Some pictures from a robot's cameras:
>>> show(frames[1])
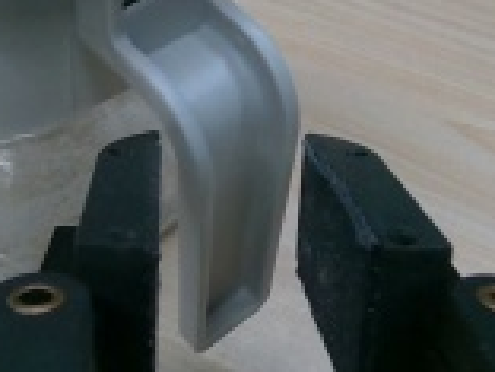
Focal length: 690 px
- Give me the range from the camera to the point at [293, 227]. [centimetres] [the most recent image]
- roughly 20.0 centimetres
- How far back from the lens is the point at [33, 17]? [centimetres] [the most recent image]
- roughly 8.6 centimetres
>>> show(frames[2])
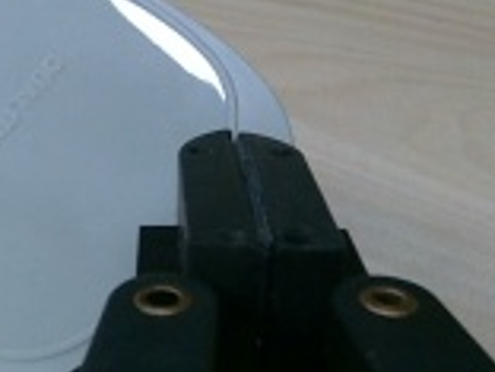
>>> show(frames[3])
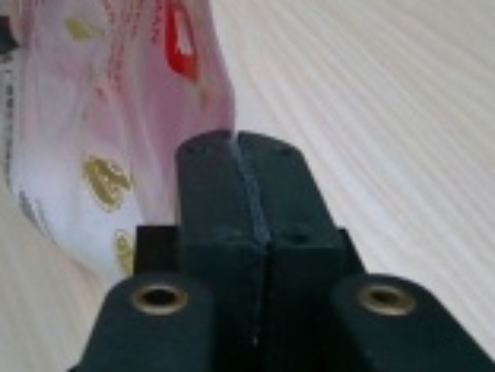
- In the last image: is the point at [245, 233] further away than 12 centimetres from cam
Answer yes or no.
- no
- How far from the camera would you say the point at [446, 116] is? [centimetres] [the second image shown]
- roughly 25.7 centimetres
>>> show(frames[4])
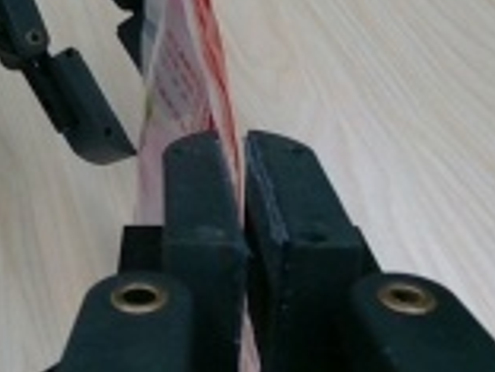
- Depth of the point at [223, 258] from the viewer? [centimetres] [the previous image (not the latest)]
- roughly 8.1 centimetres
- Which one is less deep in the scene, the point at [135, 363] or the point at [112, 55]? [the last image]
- the point at [135, 363]
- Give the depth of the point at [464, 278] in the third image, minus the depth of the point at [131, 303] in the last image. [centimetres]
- 23.6 centimetres
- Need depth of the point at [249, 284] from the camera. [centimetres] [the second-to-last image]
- roughly 8.2 centimetres
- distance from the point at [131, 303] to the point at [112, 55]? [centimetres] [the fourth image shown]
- roughly 35.9 centimetres
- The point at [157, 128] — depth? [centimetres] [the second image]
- roughly 12.7 centimetres
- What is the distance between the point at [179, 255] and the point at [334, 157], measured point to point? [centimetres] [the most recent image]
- roughly 30.3 centimetres
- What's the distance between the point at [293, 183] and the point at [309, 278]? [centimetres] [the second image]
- roughly 1.8 centimetres
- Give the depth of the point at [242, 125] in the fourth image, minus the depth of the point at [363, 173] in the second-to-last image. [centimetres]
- 5.4 centimetres
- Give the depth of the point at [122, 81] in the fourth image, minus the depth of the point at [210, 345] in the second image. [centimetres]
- 33.3 centimetres
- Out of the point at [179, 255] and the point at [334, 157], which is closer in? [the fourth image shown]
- the point at [179, 255]
